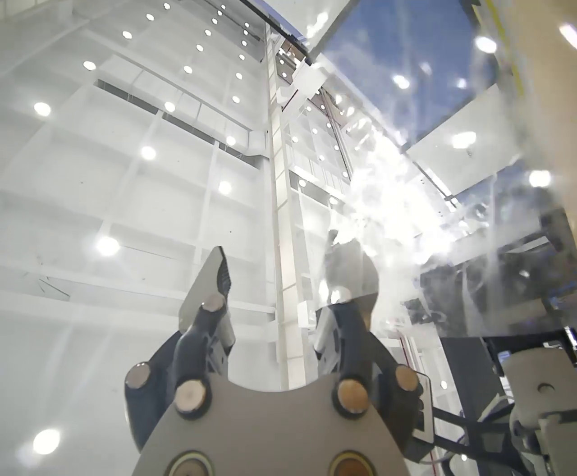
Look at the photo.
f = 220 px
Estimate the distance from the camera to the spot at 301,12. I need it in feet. about 4.8 feet
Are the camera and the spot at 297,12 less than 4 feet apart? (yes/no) no
